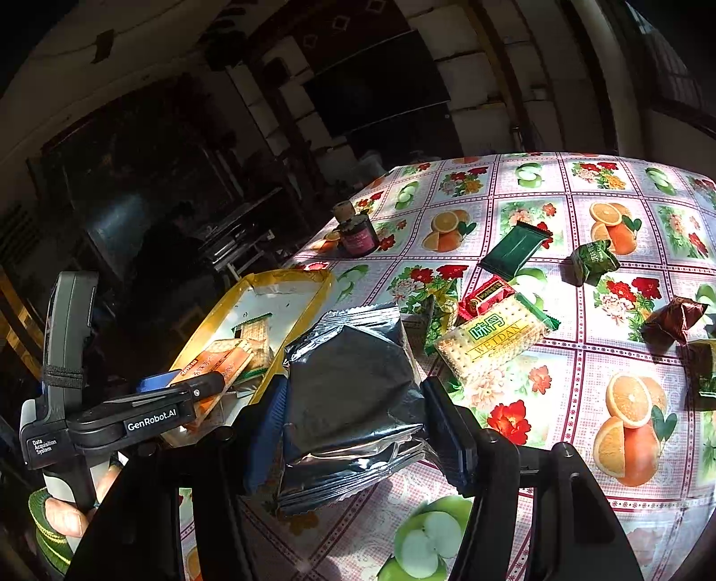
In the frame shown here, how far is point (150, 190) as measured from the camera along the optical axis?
2.246m

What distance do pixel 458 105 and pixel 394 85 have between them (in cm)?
55.1

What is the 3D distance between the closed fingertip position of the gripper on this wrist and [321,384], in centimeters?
2.3

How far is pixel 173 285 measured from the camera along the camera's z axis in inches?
67.01

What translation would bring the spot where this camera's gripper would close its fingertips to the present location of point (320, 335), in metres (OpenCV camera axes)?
(-0.017, -0.023, 0.006)

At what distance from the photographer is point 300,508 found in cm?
8.0

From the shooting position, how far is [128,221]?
6.895 ft

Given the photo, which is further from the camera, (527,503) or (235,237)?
(235,237)

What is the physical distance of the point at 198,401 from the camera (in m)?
0.183

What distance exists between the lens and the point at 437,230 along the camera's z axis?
39.9 cm

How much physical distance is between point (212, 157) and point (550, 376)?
382.2 centimetres

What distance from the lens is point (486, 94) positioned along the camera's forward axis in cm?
147.7

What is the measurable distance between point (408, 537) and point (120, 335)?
2993 mm

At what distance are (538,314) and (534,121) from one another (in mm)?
2199

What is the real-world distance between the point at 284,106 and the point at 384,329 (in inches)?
127.84

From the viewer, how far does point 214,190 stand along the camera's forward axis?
2.909m

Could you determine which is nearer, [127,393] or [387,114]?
[127,393]

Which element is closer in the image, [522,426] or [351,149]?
[522,426]

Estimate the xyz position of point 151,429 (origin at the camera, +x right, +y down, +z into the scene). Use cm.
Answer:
(-11.8, 7.1, 11.7)

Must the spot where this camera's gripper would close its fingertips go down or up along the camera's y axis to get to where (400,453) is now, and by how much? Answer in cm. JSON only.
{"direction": "down", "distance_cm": 2.0}

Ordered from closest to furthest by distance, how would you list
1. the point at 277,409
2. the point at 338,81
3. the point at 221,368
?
the point at 277,409
the point at 221,368
the point at 338,81

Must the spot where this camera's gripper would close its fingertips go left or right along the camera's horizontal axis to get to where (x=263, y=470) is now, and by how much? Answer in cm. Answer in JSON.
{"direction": "left", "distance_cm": 3.0}

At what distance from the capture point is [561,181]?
11.47 inches

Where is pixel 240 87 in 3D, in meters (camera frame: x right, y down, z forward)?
(-1.333, -2.601, 2.241)

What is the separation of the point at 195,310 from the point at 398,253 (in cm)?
181.5

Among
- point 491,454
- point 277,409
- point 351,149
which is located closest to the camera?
point 491,454

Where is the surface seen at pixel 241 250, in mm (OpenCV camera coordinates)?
(-756, -391, 1728)
